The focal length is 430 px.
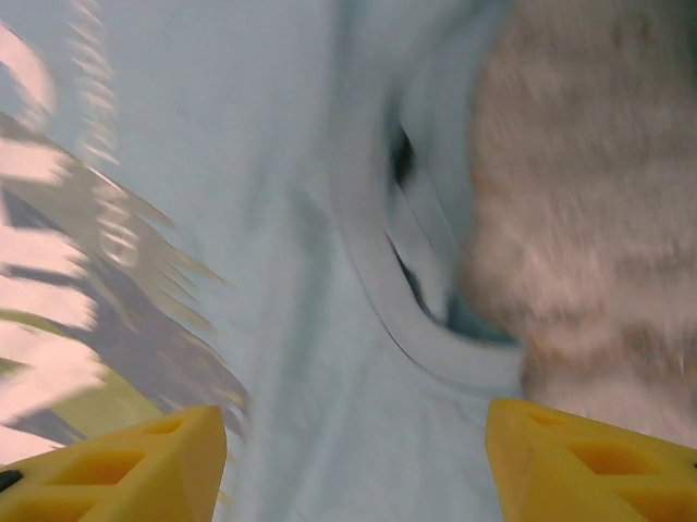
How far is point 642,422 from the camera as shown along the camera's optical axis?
0.164 meters

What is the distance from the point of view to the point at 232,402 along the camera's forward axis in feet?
0.653

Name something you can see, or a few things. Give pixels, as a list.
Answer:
- collar band (436, 326)

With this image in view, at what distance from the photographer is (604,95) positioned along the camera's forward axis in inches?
6.63

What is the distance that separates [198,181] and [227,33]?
0.237 ft

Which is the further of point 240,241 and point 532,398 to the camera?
point 240,241

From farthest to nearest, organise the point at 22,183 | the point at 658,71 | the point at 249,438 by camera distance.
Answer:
the point at 22,183 > the point at 249,438 > the point at 658,71

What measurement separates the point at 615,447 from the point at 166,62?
0.234 m

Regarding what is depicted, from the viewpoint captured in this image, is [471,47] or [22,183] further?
[22,183]

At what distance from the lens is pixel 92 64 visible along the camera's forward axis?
21.8 centimetres

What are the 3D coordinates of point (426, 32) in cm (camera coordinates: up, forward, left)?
(10.0, 18.3, -3.3)

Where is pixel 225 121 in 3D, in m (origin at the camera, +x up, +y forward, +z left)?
(0.067, 0.202, 0.059)

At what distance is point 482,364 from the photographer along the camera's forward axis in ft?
0.579

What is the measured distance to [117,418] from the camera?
21.1 cm

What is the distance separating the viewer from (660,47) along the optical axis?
165mm

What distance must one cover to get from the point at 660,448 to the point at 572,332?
110 millimetres

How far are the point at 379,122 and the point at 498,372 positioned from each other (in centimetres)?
11.8

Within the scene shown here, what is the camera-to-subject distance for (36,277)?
0.732ft
